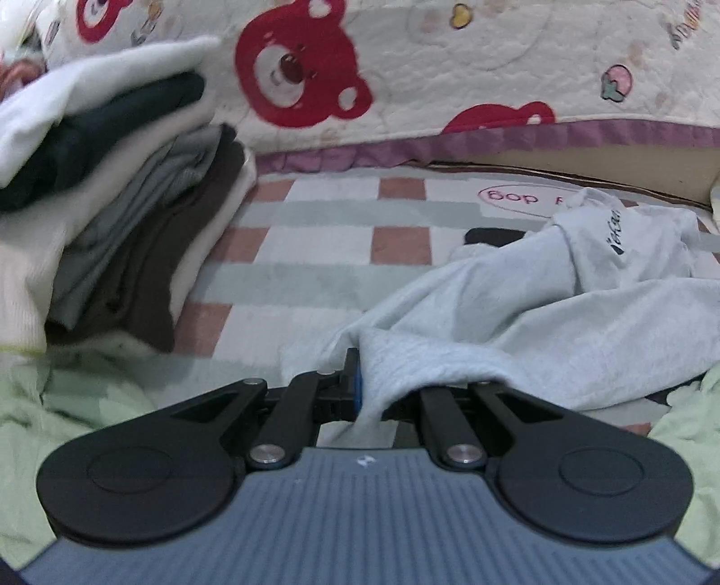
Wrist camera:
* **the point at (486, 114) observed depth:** 467 mm
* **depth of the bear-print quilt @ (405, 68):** 435 mm
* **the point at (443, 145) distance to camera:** 505 mm
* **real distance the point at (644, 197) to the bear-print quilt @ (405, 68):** 518 mm
